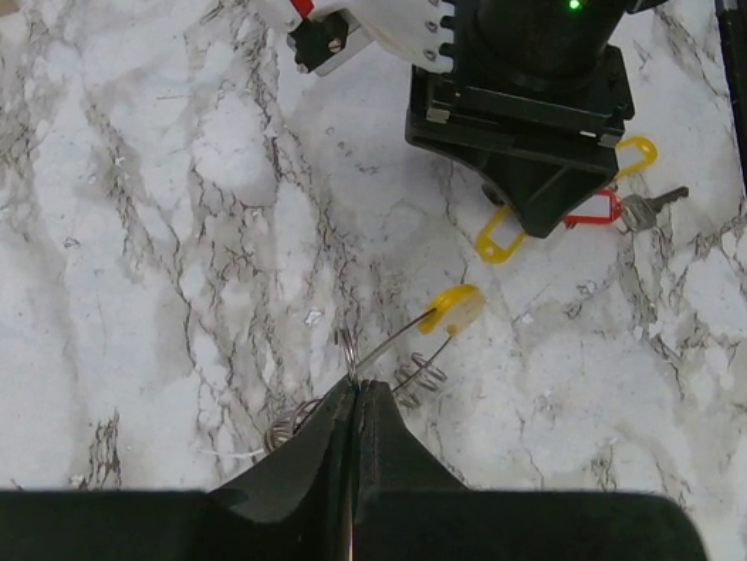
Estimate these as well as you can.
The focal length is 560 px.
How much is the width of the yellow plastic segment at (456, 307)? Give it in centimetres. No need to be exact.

3

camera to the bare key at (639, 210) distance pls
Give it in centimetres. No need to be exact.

35

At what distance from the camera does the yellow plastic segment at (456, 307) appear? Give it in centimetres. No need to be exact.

32

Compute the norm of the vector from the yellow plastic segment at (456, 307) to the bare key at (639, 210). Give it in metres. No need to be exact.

0.14

